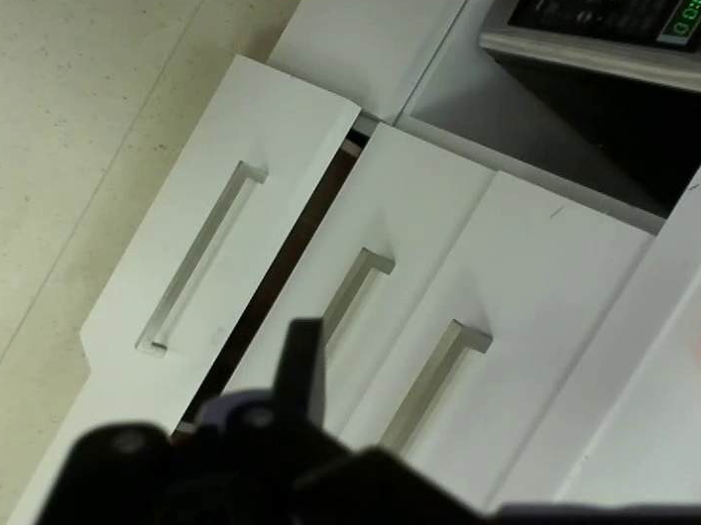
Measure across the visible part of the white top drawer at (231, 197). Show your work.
Actual size ≈ 42.2 cm
Edges: (125, 378), (300, 80)
Size in pixels = √((300 − 125)² + (378 − 80)²) = 346 px
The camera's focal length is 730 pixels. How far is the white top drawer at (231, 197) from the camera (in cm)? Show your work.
Depth = focal length × actual size ÷ size in pixels = 730 × 42.2 ÷ 346 = 89.0 cm
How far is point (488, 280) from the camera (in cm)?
53.1
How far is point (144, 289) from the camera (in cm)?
95.6
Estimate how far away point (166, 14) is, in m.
1.112
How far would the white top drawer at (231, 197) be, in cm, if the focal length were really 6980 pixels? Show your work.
Depth = focal length × actual size ÷ size in pixels = 6980 × 42.2 ÷ 346 = 851.3 cm
